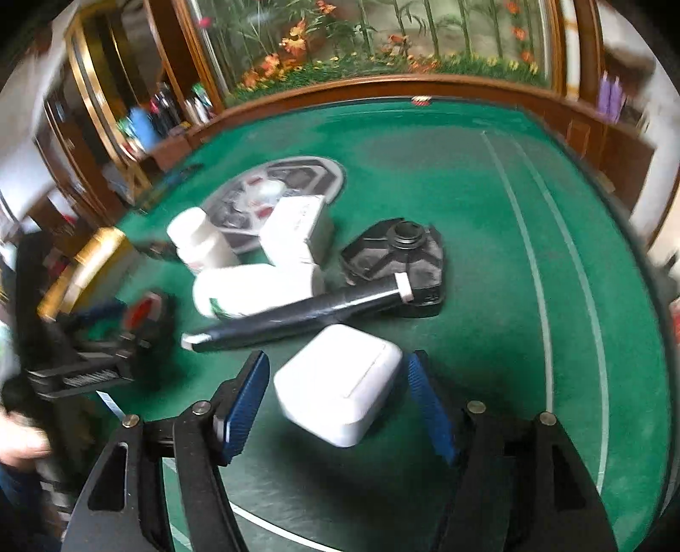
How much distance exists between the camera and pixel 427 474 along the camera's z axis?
9.3 cm

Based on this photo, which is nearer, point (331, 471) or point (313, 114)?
point (331, 471)

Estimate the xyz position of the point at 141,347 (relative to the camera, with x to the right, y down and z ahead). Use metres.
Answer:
(-0.124, 0.039, 0.127)

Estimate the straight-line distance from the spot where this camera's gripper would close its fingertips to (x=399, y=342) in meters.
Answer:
0.034

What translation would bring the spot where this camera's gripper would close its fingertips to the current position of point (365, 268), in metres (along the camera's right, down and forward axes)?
(0.014, -0.046, 0.017)

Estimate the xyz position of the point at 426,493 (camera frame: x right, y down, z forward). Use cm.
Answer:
(4.0, 9.4, 8.6)

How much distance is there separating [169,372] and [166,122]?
1813 millimetres

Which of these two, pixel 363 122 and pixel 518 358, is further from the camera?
pixel 363 122

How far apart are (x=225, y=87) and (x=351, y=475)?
1.706m

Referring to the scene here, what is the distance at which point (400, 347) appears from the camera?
0.136 m

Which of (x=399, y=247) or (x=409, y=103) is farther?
(x=409, y=103)

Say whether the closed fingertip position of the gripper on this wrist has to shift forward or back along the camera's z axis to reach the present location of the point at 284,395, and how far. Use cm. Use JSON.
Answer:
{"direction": "back", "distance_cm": 3.0}

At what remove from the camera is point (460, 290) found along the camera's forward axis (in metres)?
0.150

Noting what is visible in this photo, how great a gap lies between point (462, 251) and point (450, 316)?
0.177 feet

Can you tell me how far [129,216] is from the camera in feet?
1.345

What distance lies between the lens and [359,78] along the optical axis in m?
0.883

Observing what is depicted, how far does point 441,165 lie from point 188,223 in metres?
0.244

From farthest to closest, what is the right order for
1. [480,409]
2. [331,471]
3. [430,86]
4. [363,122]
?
[430,86], [363,122], [331,471], [480,409]

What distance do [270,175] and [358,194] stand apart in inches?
5.41

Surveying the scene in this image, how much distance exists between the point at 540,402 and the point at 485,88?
121.9 centimetres

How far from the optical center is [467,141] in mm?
270

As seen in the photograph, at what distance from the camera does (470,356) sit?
0.407 feet

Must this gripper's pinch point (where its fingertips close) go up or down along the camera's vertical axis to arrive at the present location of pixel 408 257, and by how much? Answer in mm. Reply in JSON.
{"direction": "up", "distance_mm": 53}

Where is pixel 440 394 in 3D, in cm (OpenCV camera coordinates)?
(3.6, 3.8, 8.1)

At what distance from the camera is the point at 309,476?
0.337ft

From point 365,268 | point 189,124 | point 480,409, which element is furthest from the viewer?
point 189,124

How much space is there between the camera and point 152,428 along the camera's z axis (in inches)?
2.49
